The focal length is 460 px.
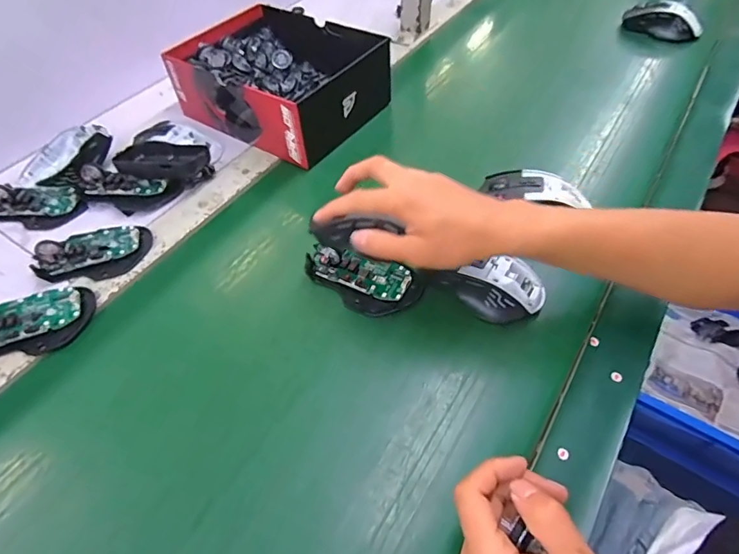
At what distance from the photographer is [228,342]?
46.6 centimetres

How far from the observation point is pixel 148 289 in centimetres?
46.5

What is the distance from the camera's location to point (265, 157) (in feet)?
1.944

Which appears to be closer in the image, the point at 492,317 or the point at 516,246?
the point at 516,246

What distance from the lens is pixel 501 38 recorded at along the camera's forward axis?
1.044 m

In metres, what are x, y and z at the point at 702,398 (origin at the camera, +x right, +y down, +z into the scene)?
(0.666, 0.245, 0.936)

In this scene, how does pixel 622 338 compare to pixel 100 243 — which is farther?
pixel 100 243

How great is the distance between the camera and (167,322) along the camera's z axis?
1.493 feet

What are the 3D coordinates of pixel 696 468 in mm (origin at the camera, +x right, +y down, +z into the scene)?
(630, 368, 898)

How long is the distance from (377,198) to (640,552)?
0.407 meters

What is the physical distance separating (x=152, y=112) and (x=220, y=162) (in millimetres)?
190

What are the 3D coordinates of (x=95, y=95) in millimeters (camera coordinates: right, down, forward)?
(-532, -352, 885)

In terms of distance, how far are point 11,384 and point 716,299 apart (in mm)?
588

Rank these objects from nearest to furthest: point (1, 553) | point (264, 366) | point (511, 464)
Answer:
point (511, 464) < point (1, 553) < point (264, 366)

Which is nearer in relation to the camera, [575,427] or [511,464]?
[511,464]

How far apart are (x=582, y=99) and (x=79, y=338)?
1115 mm

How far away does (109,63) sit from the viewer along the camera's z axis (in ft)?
2.869

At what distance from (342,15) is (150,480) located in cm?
90.6

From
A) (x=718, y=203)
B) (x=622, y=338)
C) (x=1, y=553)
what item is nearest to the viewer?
(x=1, y=553)

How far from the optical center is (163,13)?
0.889 meters

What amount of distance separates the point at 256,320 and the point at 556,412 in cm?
29.9

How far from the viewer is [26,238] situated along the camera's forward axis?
0.514m

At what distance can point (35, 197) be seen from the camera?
54.2 cm
